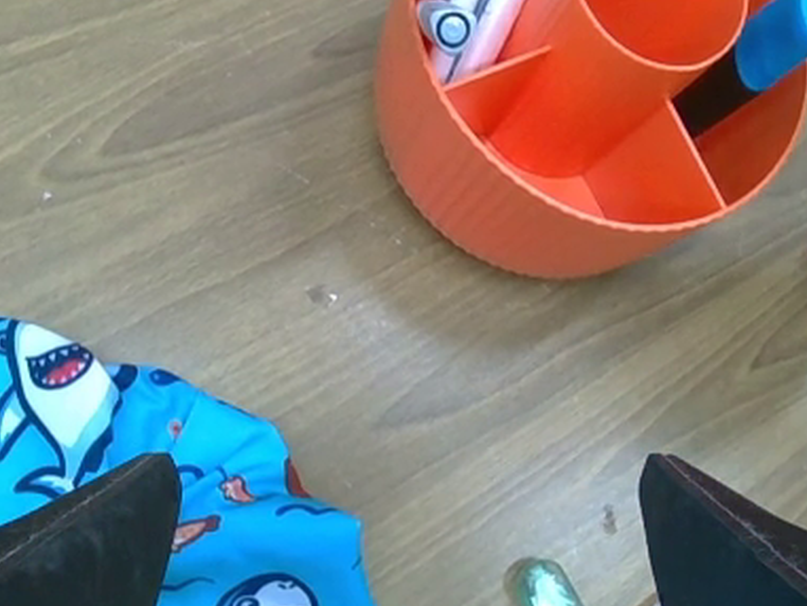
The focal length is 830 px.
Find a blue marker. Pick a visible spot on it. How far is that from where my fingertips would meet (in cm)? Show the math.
Where the fingertips would meet: at (406, 473), depth ≈ 14.9 cm
Blue marker: at (797, 24), depth ≈ 25.2 cm
Ahead = object depth - fingertip depth = 25.2 - 14.9 = 10.3 cm
Right of the fingertips ≈ 11.5 cm
Down from the fingertips ≈ -12.4 cm
Distance = √(ahead² + right² + down²) = √(10.3² + 11.5² + (-12.4)²) = 19.8 cm
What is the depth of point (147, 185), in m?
0.32
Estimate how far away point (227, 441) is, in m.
0.29
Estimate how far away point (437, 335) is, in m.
0.34
